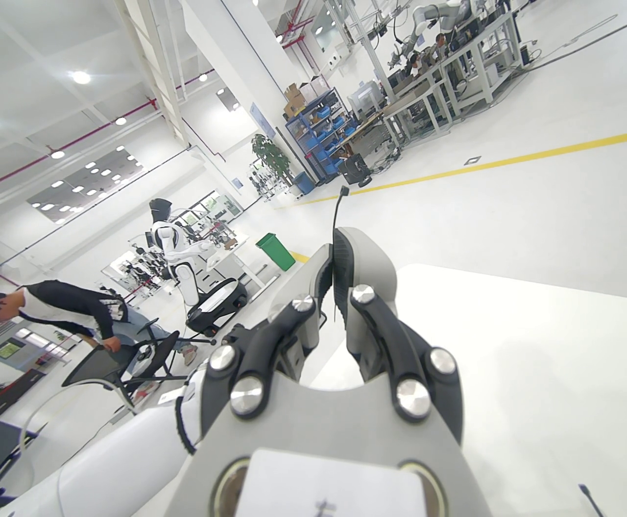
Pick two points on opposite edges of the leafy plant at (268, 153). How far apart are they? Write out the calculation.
Actual span: about 120.4 cm
Edge pixels: (253, 138), (289, 174)
Span in pixels = sqrt((289 - 253)^2 + (174 - 138)^2) = 51 px
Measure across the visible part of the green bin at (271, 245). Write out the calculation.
Actual span: about 48.2 cm
Edge pixels: (263, 237), (291, 265)
Span in pixels = sqrt((291 - 263)^2 + (265 - 237)^2) = 40 px
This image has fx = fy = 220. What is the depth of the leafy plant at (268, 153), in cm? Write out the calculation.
Depth = focal length * actual span / span in pixels = 220 * 120.4 / 51 = 519.4 cm
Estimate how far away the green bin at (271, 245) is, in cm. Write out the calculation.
Depth = focal length * actual span / span in pixels = 220 * 48.2 / 40 = 265.1 cm
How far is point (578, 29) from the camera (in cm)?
297.1
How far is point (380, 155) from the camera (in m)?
4.156
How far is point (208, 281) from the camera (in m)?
3.114
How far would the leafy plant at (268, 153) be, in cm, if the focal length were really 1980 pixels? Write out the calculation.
Depth = focal length * actual span / span in pixels = 1980 * 120.4 / 51 = 4674.4 cm
